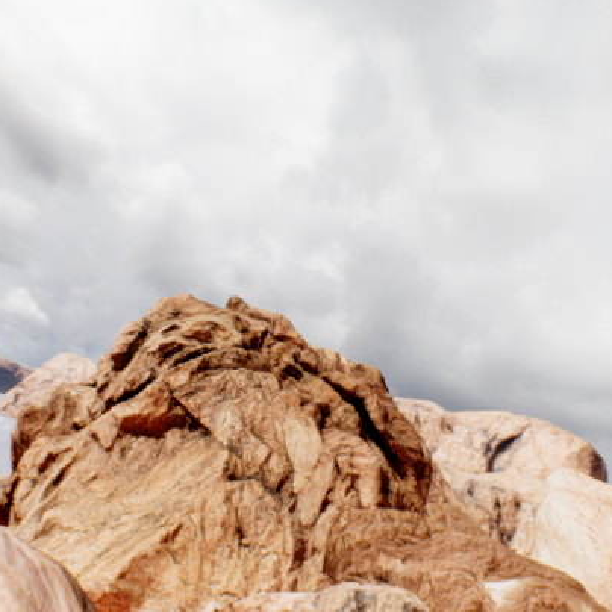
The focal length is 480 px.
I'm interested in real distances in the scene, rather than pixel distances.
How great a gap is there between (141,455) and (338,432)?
51.5 feet

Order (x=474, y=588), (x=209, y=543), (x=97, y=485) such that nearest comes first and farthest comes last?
(x=474, y=588)
(x=209, y=543)
(x=97, y=485)

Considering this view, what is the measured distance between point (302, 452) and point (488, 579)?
47.1 feet

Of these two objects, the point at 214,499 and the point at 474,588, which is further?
the point at 214,499

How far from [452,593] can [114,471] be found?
21527mm

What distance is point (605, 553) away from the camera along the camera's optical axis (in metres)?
32.2

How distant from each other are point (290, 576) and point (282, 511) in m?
3.67

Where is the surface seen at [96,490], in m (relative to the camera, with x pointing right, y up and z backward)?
(-13.65, -12.16, -31.37)

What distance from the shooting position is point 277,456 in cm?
3464

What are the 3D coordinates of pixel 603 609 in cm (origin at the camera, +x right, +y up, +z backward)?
(1410, -1469, -2483)

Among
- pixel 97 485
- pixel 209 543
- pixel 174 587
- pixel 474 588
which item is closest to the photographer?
pixel 474 588

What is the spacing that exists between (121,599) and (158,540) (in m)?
3.16

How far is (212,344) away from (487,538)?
902 inches

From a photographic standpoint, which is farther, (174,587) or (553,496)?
(553,496)

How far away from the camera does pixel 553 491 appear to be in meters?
39.0

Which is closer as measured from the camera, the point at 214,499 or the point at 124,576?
the point at 124,576

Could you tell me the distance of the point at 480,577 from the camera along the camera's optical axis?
83.0ft

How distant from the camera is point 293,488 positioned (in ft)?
111

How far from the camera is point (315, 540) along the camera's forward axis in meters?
32.9

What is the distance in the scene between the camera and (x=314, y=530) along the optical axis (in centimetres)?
3314

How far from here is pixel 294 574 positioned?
99.1ft

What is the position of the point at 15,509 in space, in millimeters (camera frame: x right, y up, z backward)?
(-20083, -14332, -33275)

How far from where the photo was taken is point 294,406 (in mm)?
38076
